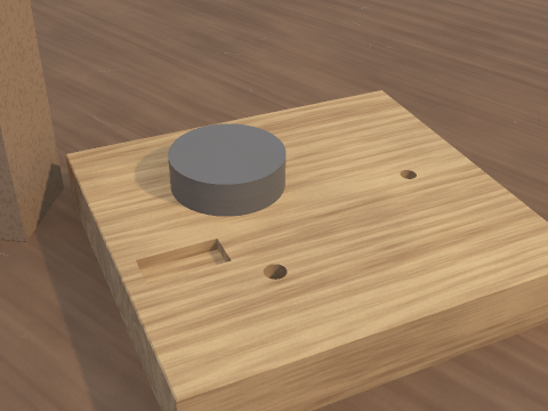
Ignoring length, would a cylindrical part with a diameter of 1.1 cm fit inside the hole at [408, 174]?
nope
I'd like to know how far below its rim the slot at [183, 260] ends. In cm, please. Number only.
0.5
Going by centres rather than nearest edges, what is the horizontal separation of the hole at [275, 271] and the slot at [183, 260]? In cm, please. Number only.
3.0
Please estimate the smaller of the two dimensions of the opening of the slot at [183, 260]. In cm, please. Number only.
1.3
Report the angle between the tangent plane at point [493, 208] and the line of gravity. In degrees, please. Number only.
90
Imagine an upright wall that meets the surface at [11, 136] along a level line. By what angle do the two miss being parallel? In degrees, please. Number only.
0
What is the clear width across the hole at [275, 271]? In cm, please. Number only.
0.8
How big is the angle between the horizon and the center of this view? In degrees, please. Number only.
35
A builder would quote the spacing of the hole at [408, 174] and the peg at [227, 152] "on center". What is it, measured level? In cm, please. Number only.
7.0
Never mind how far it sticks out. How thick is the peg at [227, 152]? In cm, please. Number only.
4.3
